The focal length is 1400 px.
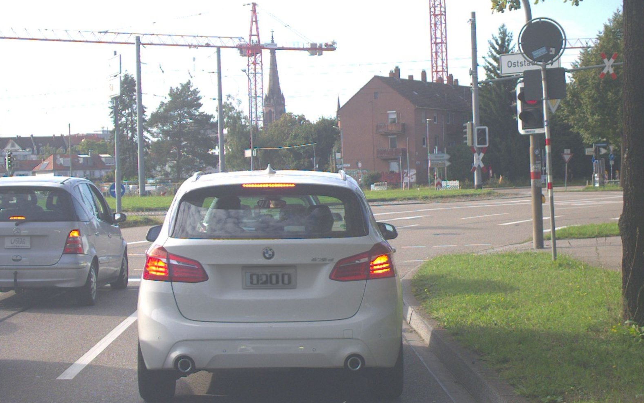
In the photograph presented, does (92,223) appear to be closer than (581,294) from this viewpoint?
No

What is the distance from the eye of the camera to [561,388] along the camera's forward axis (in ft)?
29.5

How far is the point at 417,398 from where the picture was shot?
9.74 meters

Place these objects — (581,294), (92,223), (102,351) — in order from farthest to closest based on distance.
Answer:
(92,223), (581,294), (102,351)

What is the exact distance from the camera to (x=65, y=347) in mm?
12776

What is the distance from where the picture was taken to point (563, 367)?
383 inches

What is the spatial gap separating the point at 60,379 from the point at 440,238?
2185 cm

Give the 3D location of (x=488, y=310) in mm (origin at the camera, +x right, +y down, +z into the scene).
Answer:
(1639, 1067, 13832)

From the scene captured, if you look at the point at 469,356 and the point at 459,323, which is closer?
the point at 469,356

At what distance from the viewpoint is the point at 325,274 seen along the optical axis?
891 cm

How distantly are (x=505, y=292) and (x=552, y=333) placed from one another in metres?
3.92

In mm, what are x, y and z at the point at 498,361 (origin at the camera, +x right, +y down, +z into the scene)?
(1290, 1160, 10309)

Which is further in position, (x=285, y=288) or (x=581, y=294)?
(x=581, y=294)

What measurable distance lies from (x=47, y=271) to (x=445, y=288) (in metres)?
4.71

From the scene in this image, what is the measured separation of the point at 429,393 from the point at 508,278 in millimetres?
7358

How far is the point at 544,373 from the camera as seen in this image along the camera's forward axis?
9.40 m

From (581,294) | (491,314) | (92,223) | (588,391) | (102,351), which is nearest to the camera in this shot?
(588,391)

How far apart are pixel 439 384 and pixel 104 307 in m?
7.15

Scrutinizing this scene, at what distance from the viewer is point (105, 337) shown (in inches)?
526

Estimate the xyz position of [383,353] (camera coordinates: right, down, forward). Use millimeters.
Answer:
(385, 947, 8840)

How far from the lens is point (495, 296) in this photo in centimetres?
1492

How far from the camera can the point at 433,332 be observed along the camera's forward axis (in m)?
13.2

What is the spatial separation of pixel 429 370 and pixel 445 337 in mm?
1179
